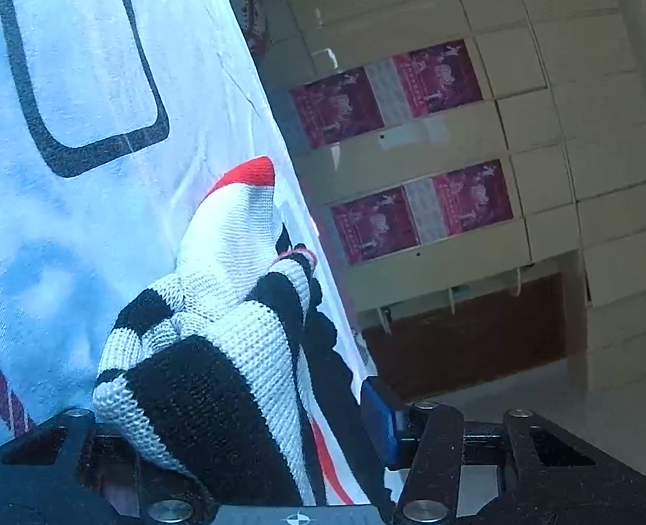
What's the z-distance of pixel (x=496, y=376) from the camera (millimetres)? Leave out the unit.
3560

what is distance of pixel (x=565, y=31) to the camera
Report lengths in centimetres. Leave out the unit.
210.5

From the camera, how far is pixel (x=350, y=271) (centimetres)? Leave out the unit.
280.0

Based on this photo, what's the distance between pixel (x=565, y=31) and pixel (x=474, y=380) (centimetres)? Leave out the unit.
289.0

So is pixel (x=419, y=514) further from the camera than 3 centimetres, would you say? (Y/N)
Y

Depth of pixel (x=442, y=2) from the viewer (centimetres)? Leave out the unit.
214.5

